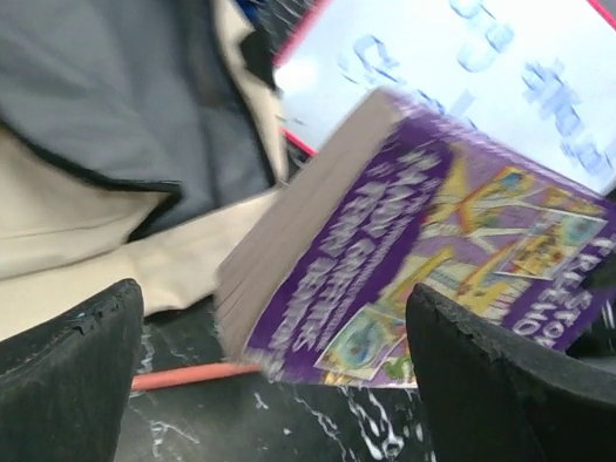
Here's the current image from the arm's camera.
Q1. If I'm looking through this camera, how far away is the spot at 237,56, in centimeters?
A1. roughly 45.5 centimeters

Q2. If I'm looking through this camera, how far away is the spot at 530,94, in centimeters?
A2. roughly 54.7 centimeters

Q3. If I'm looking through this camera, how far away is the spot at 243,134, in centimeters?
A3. roughly 43.8 centimeters

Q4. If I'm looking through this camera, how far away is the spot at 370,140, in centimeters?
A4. roughly 17.2 centimeters

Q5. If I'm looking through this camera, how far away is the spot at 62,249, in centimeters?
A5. roughly 33.0 centimeters

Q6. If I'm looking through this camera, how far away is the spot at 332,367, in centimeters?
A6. roughly 24.0 centimeters

